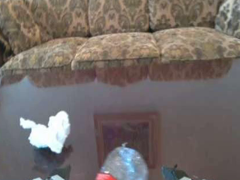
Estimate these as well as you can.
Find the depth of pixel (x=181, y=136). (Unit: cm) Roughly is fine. Maybe 43 cm.
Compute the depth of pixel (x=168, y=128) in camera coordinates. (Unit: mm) About 458 mm.
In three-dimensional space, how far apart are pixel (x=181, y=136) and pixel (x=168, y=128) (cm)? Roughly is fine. Approximately 4 cm.
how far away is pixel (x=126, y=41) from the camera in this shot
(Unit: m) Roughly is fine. Close to 1.35 m.
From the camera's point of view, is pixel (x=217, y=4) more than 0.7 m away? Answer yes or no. yes
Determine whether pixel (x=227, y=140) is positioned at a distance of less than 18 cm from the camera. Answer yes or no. no
